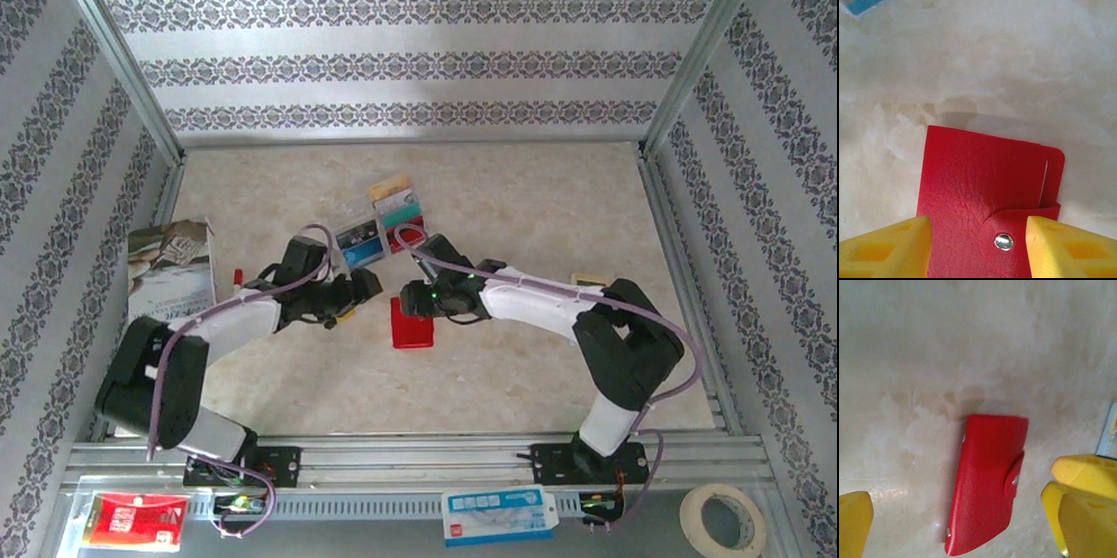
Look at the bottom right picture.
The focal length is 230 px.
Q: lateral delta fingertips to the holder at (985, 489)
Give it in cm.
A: 1.5 cm right, approximately.
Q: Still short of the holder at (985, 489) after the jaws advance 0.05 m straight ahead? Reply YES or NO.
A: YES
